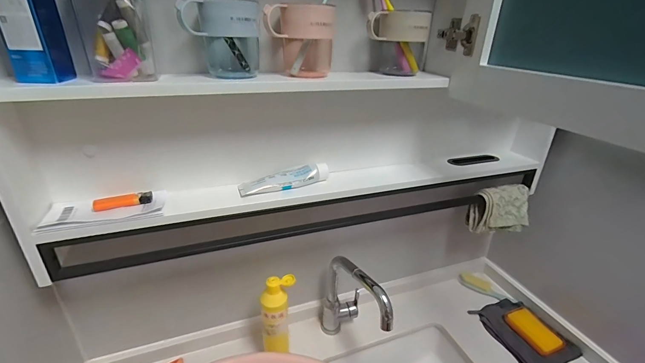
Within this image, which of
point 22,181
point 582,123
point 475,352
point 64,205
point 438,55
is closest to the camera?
point 582,123

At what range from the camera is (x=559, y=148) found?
2.374 feet

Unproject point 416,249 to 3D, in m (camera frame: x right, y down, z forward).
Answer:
(0.271, 0.197, 0.934)

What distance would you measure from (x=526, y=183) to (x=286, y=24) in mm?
672

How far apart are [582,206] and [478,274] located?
0.318 metres

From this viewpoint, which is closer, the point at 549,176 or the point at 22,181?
the point at 22,181

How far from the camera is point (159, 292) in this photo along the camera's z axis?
2.416 ft

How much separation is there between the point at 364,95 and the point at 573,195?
1.928 feet

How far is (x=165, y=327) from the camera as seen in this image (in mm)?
733

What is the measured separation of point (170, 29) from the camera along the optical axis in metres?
0.493

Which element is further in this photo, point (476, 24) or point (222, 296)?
point (222, 296)

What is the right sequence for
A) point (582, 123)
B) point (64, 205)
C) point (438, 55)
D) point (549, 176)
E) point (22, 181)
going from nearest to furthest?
point (582, 123) → point (22, 181) → point (64, 205) → point (438, 55) → point (549, 176)

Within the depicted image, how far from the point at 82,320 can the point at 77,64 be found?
1.603 feet

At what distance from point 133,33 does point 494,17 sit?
50.4 centimetres

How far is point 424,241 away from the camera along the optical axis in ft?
3.039

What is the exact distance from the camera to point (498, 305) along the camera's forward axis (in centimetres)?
85.7

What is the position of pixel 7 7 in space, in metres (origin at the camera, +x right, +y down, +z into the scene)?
(-0.346, -0.191, 0.356)

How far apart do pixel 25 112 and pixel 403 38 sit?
23.17 inches

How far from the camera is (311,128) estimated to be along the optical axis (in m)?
0.840

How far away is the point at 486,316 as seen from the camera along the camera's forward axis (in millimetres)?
824

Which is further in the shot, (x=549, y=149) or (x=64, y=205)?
(x=549, y=149)

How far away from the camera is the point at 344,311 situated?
0.773 metres

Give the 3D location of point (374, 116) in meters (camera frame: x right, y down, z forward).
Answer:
(0.120, -0.150, 0.747)
